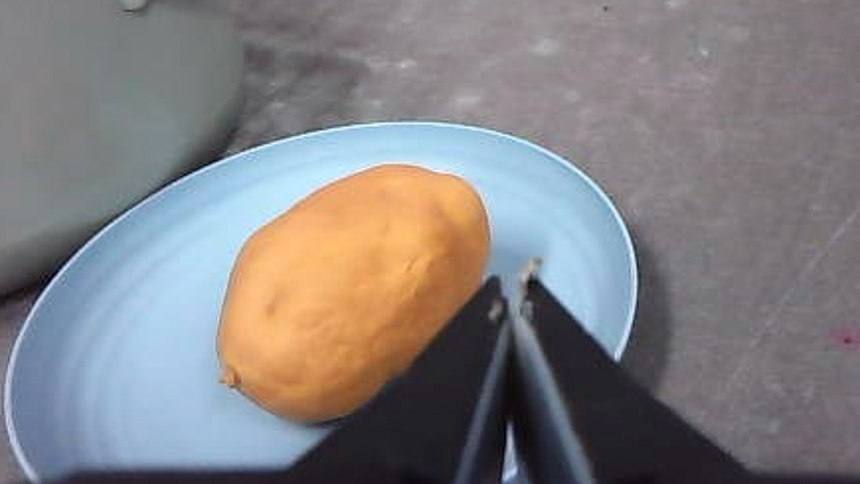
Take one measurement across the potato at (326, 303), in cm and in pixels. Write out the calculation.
True size: about 8.8 cm
Endpoints: (247, 393), (443, 174)
Apparent size = sqrt((443 - 247)^2 + (393 - 174)^2) = 294 px
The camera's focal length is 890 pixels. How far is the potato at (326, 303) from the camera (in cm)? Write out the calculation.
Depth = focal length * true size / apparent size = 890 * 8.8 / 294 = 26.6 cm
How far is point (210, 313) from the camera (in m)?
0.317
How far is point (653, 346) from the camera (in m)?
0.290
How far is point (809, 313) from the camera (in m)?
0.296
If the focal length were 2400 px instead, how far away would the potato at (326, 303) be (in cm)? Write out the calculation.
Depth = focal length * true size / apparent size = 2400 * 8.8 / 294 = 71.8 cm
